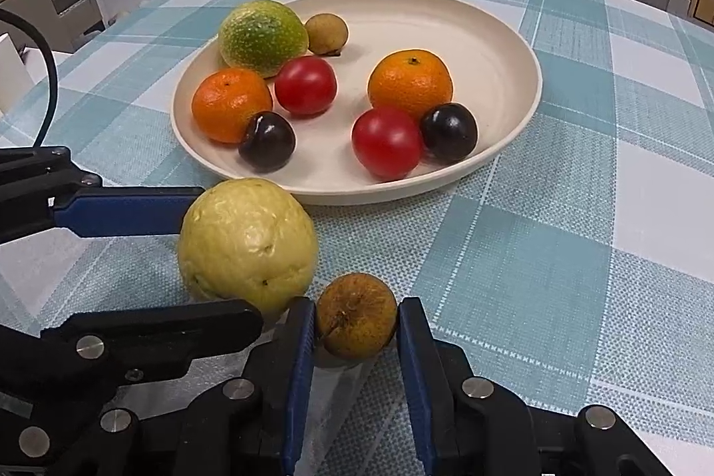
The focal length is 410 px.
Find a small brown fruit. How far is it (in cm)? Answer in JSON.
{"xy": [357, 315], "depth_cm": 11.4}
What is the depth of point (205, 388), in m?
0.131
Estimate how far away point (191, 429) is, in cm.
6.4
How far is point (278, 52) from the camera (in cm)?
21.8
